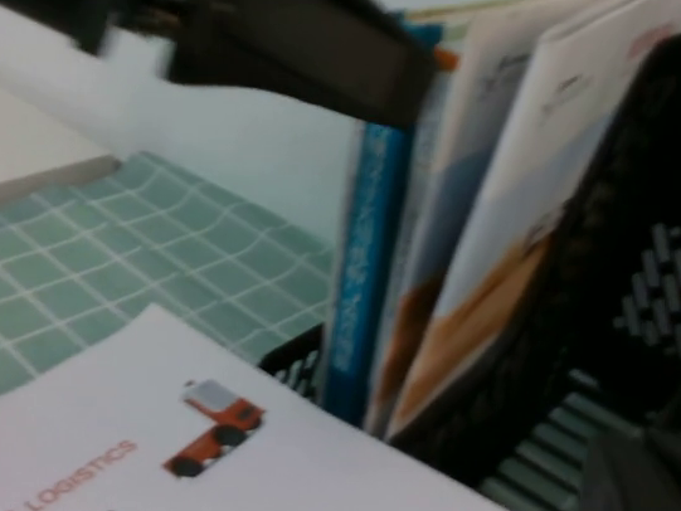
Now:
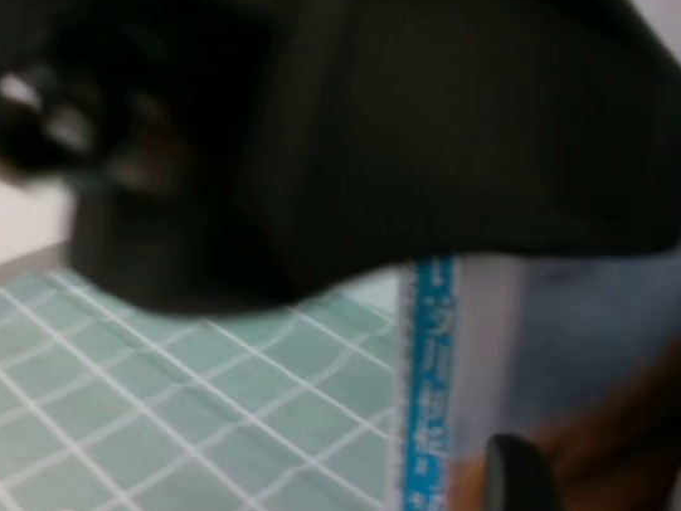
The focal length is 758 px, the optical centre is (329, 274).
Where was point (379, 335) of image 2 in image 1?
[319, 255]
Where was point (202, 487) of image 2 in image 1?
[195, 335]
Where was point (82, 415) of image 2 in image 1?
[111, 286]
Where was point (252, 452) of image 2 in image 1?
[229, 318]
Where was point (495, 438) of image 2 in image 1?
on the gripper
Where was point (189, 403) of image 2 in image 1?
[185, 285]
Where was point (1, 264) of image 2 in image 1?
[37, 178]
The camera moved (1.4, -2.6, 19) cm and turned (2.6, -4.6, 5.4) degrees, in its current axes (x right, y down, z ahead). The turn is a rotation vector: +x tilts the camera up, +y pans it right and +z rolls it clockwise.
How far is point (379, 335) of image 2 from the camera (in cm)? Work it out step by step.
In image 1: (319, 255)
Lens distortion: small
Corrected for the turn = (319, 255) rotated by (-2.6, 4.6, -5.4) degrees = (380, 288)
Parallax in y = 288 − 335 = -47 px
Pixels from centre = 288 − 274 = 14 px
Depth = (focal length × move down − pixels from centre × move ahead) ÷ parallax = (758 × (-2.6) − 14 × 19) ÷ (-47) = (-1970.8 − 266) ÷ (-47) = -2236.8 ÷ (-47) = 47.6 cm
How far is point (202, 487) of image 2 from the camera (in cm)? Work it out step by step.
In image 1: (195, 335)
Lens distortion: small
Corrected for the turn = (195, 335) rotated by (-2.6, 4.6, -5.4) degrees = (264, 378)
Parallax in y = 378 − 487 = -109 px
Pixels from centre = 378 − 274 = 104 px
Depth = (focal length × move down − pixels from centre × move ahead) ÷ parallax = (758 × (-2.6) − 104 × 19) ÷ (-109) = (-1970.8 − 1976) ÷ (-109) = -3946.8 ÷ (-109) = 36.2 cm
